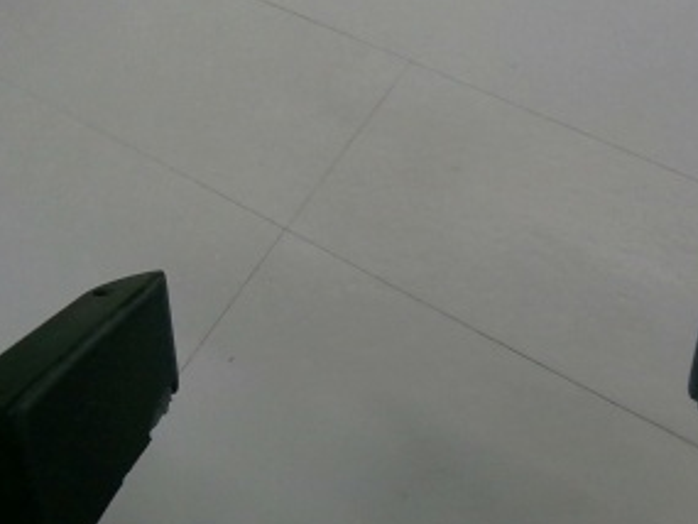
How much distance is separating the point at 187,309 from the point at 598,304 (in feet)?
0.454

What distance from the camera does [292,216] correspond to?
0.195 meters

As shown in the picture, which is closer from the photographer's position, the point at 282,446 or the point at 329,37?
the point at 282,446

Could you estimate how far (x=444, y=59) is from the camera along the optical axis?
22.2 centimetres

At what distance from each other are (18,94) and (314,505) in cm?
20.4

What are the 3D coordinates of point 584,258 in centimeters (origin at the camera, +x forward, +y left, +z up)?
(18.0, -8.2, 0.1)

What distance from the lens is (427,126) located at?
20.8 cm

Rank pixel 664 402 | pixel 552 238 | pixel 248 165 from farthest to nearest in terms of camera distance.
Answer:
pixel 248 165 → pixel 552 238 → pixel 664 402

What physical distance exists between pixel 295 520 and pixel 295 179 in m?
0.116

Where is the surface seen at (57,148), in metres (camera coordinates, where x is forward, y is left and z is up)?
(0.216, 0.114, 0.045)

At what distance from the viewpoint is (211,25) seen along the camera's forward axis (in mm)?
239

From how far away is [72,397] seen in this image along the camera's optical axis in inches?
2.58

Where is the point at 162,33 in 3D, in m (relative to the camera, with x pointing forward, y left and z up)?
(0.239, 0.081, 0.101)

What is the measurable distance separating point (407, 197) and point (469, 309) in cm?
4.8

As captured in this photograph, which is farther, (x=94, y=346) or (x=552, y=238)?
(x=552, y=238)

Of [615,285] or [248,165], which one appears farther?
[248,165]

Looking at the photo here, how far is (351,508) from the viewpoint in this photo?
153 millimetres

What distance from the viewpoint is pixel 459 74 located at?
218mm

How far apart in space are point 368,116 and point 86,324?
6.28 inches

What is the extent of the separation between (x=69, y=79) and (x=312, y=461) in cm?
18.7

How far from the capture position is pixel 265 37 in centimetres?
23.3

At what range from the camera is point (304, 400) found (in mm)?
167

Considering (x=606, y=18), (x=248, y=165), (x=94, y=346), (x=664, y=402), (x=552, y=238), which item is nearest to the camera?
(x=94, y=346)
